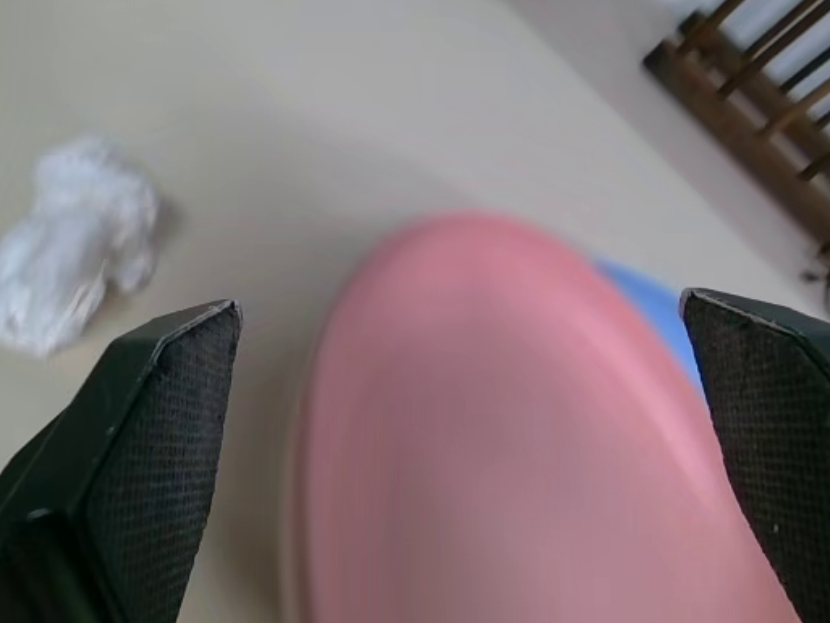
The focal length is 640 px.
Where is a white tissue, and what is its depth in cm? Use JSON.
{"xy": [84, 237], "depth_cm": 15.6}
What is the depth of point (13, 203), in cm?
17.2
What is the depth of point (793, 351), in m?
0.073
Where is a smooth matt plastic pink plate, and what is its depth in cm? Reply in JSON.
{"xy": [479, 345], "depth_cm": 21.1}
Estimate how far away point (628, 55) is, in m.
0.455
